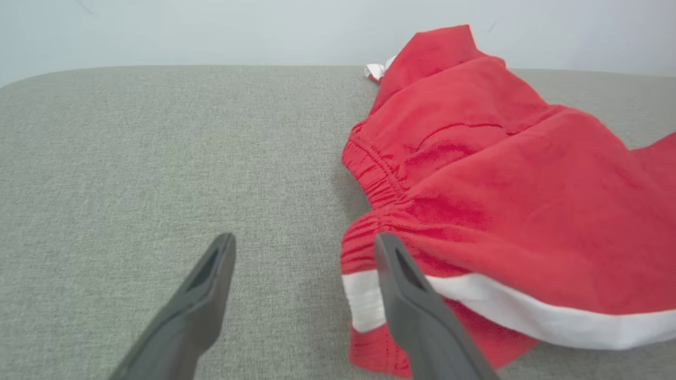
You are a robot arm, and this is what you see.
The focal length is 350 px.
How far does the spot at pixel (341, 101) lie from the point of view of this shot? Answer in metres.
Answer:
0.305 metres
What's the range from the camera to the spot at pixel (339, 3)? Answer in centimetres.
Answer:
49.7 centimetres
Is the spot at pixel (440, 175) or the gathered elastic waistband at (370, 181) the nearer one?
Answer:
The spot at pixel (440, 175)
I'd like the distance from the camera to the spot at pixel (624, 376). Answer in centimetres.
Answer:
15.4 centimetres
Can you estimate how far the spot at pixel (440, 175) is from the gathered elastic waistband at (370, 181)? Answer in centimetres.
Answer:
3.9 centimetres
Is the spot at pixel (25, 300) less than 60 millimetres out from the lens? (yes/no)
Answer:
No
